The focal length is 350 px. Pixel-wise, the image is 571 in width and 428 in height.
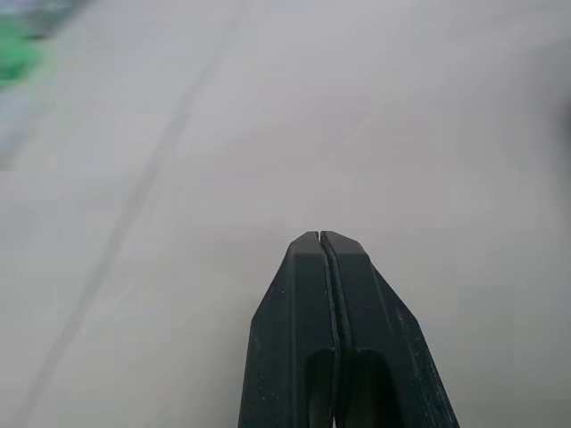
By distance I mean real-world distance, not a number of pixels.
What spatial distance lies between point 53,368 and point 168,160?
0.379 feet

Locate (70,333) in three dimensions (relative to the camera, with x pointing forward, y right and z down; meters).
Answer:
(0.155, -0.095, 0.053)

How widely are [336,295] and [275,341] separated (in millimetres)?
14

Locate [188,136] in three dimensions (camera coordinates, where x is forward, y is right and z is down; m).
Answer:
(0.206, -0.056, -0.046)

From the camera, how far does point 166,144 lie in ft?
0.689

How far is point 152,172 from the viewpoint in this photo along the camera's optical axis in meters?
0.200

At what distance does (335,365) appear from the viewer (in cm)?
5.8

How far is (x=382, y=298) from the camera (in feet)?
0.213

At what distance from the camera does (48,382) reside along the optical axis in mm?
145

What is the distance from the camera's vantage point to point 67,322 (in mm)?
159

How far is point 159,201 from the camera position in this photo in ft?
0.602

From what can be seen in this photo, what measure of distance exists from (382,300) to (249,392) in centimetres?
2.8

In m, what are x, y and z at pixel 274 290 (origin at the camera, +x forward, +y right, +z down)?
(0.070, -0.002, 0.015)

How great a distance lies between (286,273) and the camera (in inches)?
2.81

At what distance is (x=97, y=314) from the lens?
0.156m

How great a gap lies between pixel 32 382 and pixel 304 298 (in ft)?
0.491

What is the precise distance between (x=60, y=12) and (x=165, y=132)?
0.302 meters
